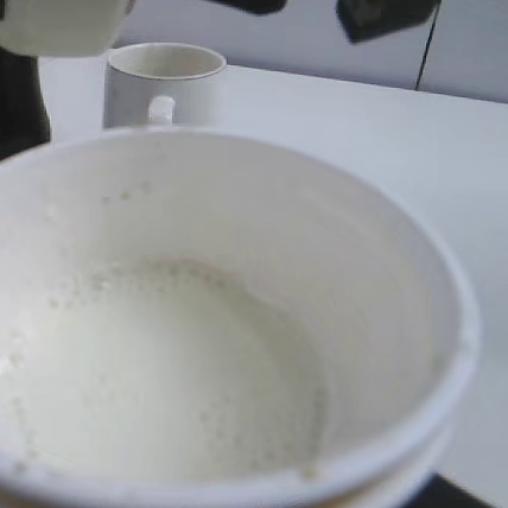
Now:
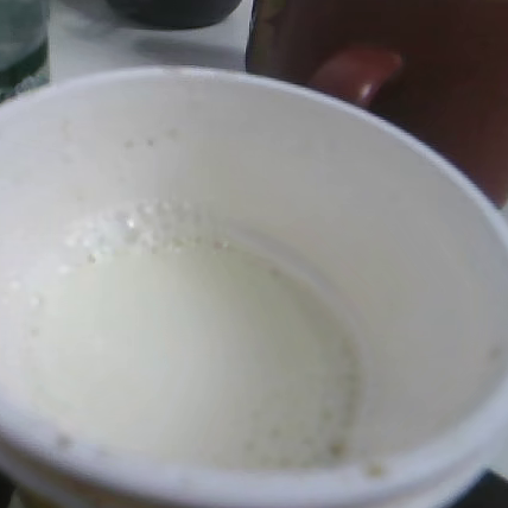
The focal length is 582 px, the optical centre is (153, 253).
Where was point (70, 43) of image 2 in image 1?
out of view
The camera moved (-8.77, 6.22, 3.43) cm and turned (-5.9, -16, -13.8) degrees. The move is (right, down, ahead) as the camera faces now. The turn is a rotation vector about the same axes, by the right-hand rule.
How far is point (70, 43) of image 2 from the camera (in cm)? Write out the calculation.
In image 1: out of view, so can't triangulate
Estimated depth ≈ 31.9 cm
